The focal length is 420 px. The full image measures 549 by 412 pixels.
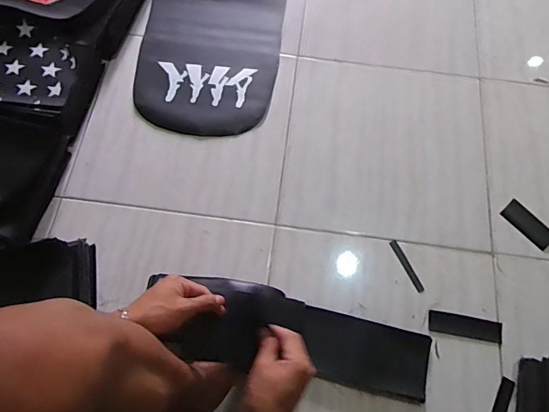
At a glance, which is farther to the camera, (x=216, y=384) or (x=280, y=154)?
(x=280, y=154)

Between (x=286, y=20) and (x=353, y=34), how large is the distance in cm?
15.5

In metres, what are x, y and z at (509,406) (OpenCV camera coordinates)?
(0.375, 0.319, 0.671)

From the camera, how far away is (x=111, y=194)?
0.797 metres

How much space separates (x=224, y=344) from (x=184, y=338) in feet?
0.201

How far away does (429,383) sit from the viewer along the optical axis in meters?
0.677

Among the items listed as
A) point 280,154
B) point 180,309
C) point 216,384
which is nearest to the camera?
point 180,309

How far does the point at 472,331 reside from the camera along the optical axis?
0.713m

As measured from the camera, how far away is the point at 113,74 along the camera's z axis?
0.883m

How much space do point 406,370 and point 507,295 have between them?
23.1 centimetres

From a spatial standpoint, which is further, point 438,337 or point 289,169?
point 289,169

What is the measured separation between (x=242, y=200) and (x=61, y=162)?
1.128 feet

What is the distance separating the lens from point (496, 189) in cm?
81.8

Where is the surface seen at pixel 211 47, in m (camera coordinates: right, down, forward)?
(-0.139, -0.348, 0.924)

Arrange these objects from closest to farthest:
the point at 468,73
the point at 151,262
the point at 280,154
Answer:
the point at 151,262 → the point at 280,154 → the point at 468,73

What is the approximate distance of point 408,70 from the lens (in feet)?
3.058

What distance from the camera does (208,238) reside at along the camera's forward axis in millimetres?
759

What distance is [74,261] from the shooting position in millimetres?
695

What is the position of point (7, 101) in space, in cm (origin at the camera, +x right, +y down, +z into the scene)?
(-49.9, -19.7, 78.9)

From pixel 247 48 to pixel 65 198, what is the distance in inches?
19.21

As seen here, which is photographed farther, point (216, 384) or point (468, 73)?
point (468, 73)

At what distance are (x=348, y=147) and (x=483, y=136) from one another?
282 mm

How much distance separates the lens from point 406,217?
31.01 inches
